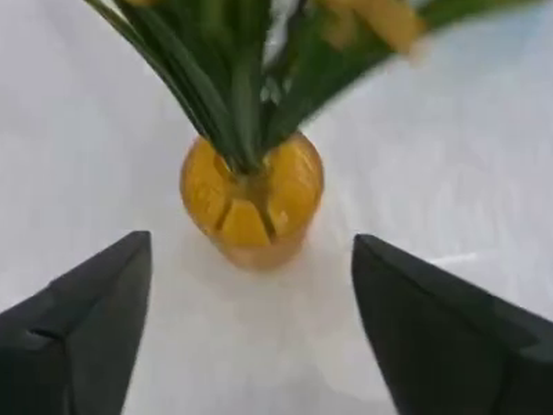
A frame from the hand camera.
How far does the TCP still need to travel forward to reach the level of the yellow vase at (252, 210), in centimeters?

Around 8.4 cm.

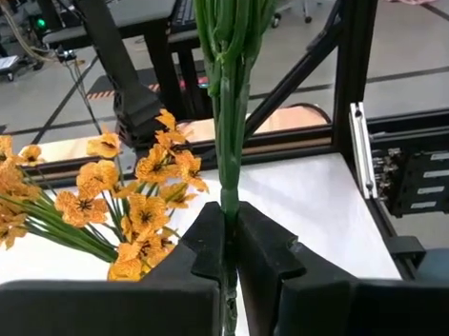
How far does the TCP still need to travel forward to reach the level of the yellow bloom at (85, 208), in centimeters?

Around 9.9 cm.

